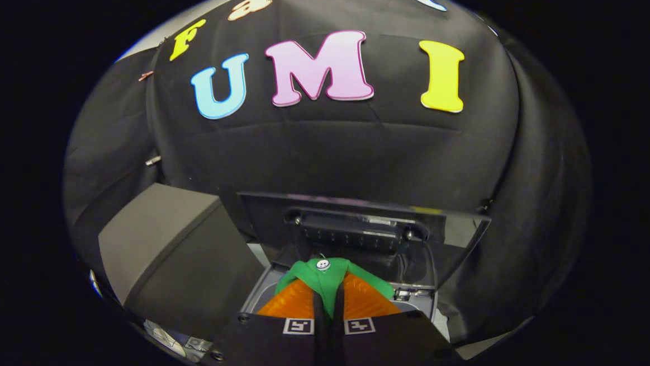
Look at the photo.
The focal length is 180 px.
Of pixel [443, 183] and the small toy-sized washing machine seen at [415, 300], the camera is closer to the small toy-sized washing machine seen at [415, 300].
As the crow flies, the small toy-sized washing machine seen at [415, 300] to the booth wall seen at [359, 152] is 0.56 metres.
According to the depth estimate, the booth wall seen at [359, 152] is 0.62 metres from the camera.
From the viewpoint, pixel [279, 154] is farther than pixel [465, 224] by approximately 0.49 metres.
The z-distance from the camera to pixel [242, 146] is 0.71 metres.
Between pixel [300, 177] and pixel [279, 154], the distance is 0.14 metres.
